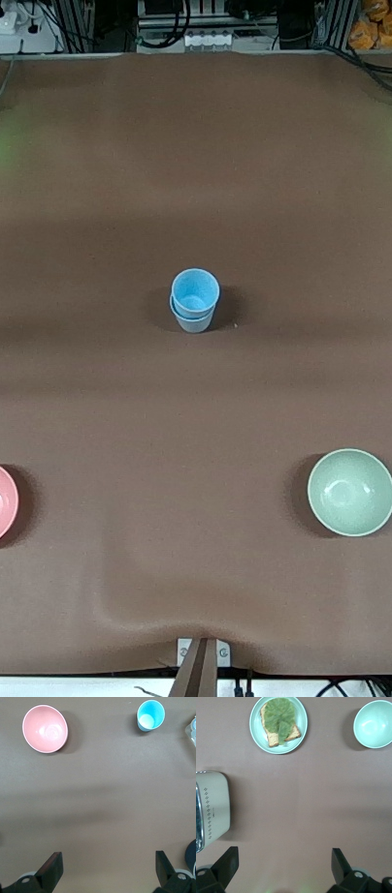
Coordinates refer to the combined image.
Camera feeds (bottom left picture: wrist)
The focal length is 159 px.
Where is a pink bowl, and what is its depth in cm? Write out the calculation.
Pixel: (45, 728)
Endpoints: (25, 738), (64, 719)
Size in pixels = √((64 − 25)² + (738 − 719)²) = 43 px
Physical size ≈ 13.3 cm
Distance = focal length × physical size / size in pixels = 159 × 13.3 / 43 = 49.2 cm
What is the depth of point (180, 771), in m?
0.54
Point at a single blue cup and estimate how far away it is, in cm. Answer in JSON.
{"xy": [151, 715], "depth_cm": 50.6}
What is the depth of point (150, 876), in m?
0.61
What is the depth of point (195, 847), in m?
0.55
